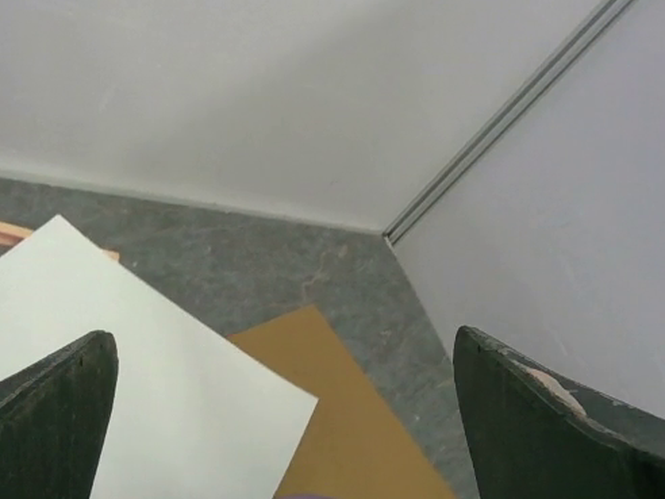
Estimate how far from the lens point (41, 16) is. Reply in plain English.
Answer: 0.619 m from the camera.
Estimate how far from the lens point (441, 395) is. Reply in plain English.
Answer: 0.940 m from the camera.
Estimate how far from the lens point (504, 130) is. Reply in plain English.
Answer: 1.030 m from the camera.
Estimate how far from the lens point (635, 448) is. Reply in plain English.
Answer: 0.077 m from the camera.
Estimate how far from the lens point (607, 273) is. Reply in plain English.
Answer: 0.880 m from the camera.
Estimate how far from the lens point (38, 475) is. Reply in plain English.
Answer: 0.097 m from the camera.
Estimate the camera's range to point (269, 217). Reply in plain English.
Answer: It's about 0.986 m away.
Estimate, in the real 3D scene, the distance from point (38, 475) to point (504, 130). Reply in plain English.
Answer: About 1.023 m.
